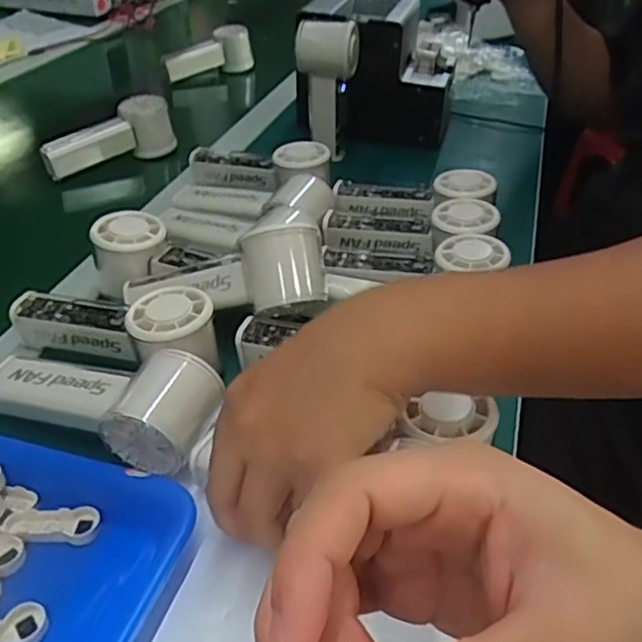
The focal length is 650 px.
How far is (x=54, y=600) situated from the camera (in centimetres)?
35.1

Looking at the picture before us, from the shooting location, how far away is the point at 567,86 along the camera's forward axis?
78.0 cm

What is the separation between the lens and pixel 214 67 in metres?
0.994

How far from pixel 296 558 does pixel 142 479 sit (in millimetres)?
238

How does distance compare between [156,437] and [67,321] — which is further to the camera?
[67,321]

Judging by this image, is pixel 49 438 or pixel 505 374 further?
pixel 49 438

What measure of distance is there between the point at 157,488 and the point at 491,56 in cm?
88.6

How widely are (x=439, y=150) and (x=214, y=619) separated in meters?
0.609

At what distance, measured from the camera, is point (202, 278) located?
0.479 meters

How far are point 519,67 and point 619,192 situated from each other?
0.396 meters

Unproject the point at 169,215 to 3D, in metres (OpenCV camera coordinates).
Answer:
(-0.140, -0.098, 0.603)

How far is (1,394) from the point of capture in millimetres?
429

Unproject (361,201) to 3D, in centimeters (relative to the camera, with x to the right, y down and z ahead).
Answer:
(3.9, -11.5, 61.4)

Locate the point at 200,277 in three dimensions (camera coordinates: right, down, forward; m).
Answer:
(-0.089, -0.033, 0.482)

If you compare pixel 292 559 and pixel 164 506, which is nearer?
pixel 292 559

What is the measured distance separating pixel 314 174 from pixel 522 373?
351mm

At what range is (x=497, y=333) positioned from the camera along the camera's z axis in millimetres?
303

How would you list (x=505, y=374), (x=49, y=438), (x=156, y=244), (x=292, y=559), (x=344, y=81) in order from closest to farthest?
(x=292, y=559) → (x=505, y=374) → (x=49, y=438) → (x=156, y=244) → (x=344, y=81)

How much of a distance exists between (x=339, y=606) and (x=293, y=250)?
308mm

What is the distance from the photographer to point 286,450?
30.9 cm

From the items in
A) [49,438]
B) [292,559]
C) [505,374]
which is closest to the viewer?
[292,559]

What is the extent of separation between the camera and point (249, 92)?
40.33 inches

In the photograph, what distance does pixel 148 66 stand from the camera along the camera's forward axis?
1340 mm
